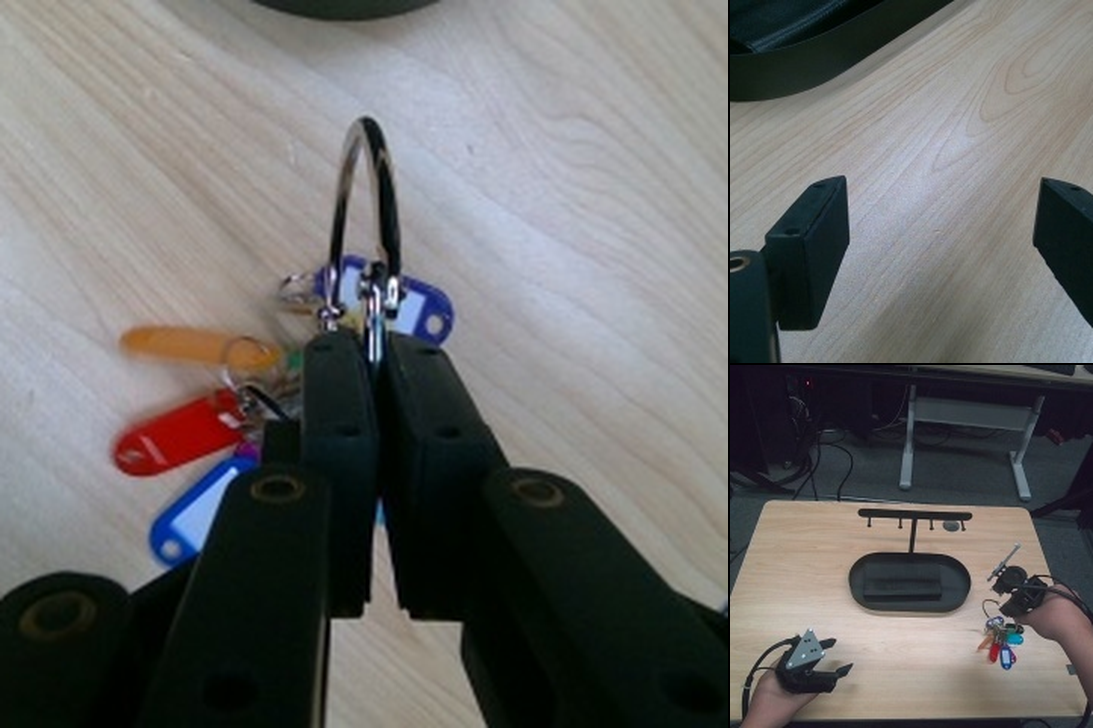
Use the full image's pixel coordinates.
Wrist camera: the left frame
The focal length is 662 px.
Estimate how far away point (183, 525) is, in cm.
21.3
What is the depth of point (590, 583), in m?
0.059
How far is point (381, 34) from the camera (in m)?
0.202
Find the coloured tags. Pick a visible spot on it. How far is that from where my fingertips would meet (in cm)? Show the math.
Where the fingertips would meet: at (366, 401), depth ≈ 11.2 cm
Coloured tags: at (177, 435), depth ≈ 20.6 cm
Ahead = object depth - fingertip depth = 20.6 - 11.2 = 9.4 cm
Right of the fingertips ≈ -5.1 cm
Down from the fingertips ≈ 1.6 cm
Distance = sqrt(ahead^2 + right^2 + down^2) = sqrt(9.4^2 + (-5.1)^2 + 1.6^2) = 10.8 cm
